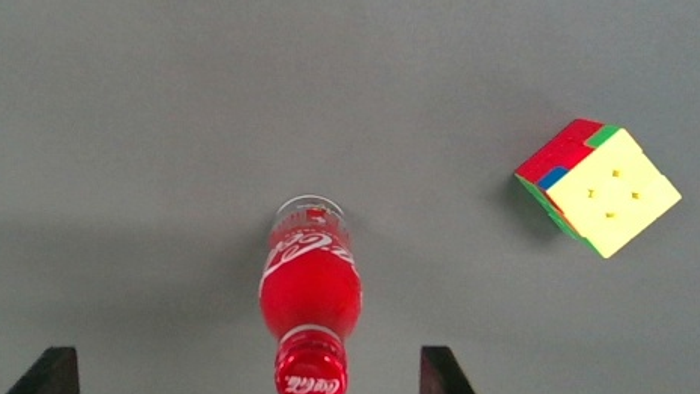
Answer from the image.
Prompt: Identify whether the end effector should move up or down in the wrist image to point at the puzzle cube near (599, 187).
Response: To aim directly at the puzzle cube near (599, 187), the end effector must shift, in its own camera frame, up.

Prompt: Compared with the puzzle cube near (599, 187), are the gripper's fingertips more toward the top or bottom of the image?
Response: The gripper's fingertips are closer to the bottom edge than the puzzle cube near (599, 187).

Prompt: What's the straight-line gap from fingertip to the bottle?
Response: Measured at the fingertips, my distance to the bottle is 11 cm.

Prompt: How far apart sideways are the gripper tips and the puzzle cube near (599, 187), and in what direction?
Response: Centering the tool tip on the puzzle cube near (599, 187) calls for a sideways translation of 20 cm right.

